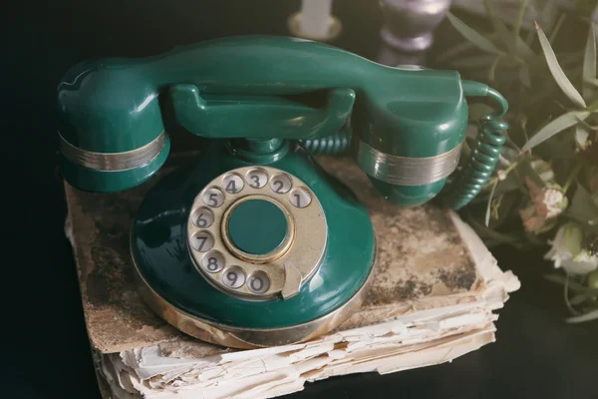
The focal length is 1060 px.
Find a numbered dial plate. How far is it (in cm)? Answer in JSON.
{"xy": [275, 258], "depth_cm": 58.7}
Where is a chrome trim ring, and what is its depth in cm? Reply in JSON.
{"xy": [406, 166], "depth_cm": 59.1}
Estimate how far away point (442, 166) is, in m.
0.597
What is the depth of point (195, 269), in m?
0.589
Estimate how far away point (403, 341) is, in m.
0.647
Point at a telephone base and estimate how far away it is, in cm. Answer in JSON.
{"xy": [226, 306], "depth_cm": 58.4}
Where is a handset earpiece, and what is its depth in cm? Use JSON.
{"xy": [110, 127], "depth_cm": 55.9}
